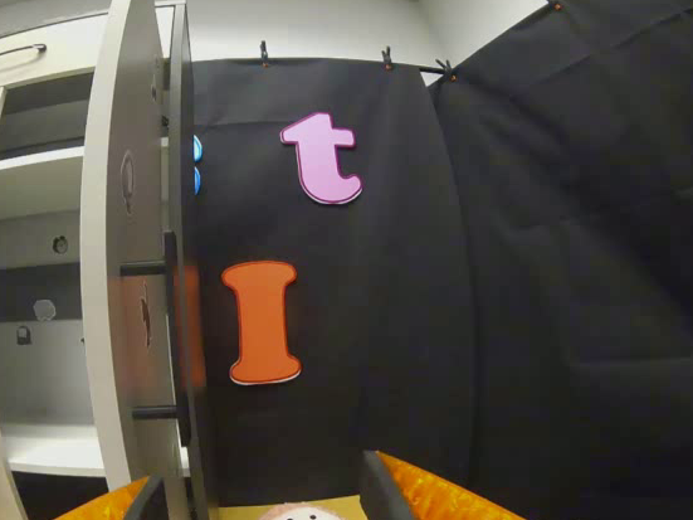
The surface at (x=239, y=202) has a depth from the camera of 89.4cm.
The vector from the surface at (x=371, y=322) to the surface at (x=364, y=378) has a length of 14.3cm.
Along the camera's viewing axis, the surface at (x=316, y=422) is 83.4cm out.
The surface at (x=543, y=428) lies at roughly 76.8cm from the camera.
